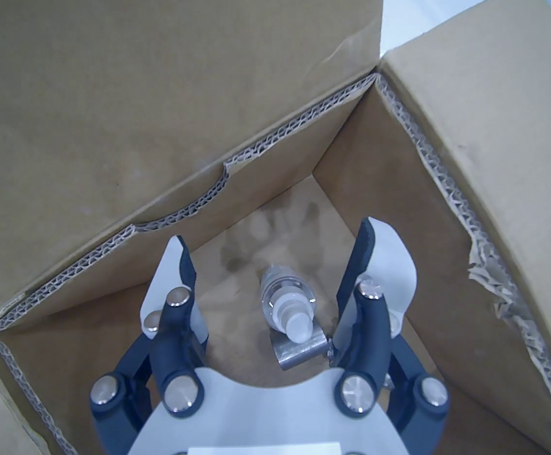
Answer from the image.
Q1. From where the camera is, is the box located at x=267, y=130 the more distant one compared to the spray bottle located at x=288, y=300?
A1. no

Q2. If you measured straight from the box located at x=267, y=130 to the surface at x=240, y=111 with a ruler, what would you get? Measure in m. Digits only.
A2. 0.020

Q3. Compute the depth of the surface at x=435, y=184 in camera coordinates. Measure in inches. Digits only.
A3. 4.8

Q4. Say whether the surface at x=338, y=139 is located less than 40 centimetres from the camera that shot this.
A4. yes

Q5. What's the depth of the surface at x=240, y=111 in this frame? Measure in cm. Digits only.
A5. 10.0

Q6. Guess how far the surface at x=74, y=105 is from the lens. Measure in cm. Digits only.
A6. 6.7

